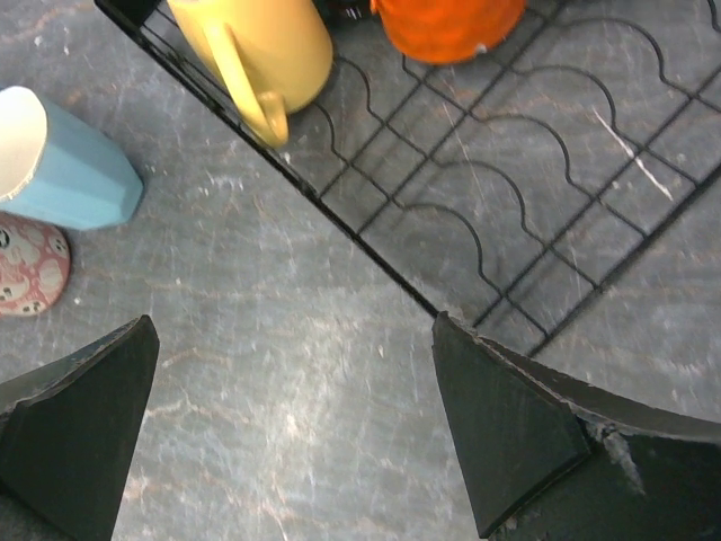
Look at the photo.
After flipping this image so left swaps with right, is the blue cup on the right or left? Right.
If the blue cup tows the ribbed orange mug near (442, 30) behind it, which way is the pair heading in the image, left or right? Left.
If a reach ended at the glossy yellow ceramic mug near (259, 40) instead of the ribbed orange mug near (442, 30), which way must the arm go to fix it, right or left? Right.
